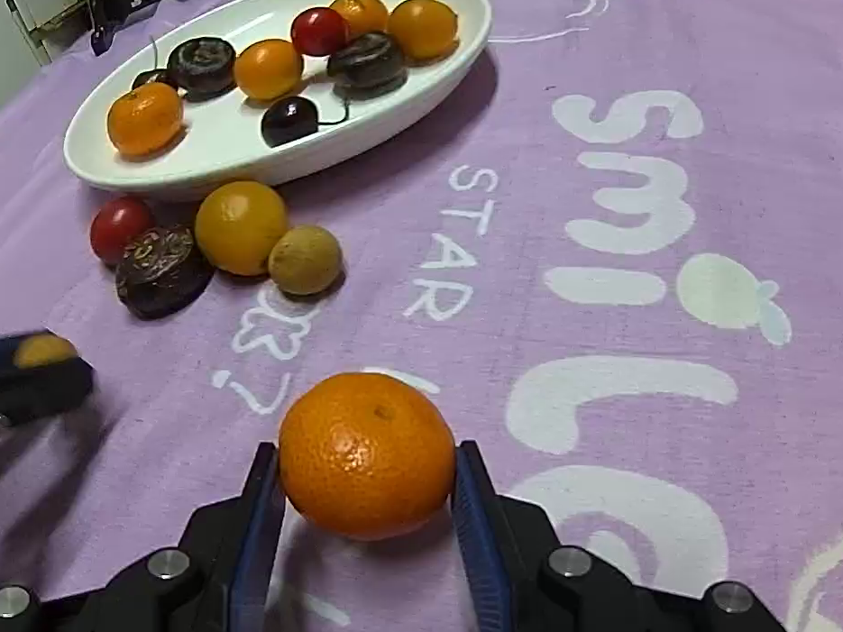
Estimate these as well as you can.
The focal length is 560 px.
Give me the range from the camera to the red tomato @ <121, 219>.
I'd say 9 inches.
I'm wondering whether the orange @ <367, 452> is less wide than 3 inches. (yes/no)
yes
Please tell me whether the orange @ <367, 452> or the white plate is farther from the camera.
The white plate is the farther one.
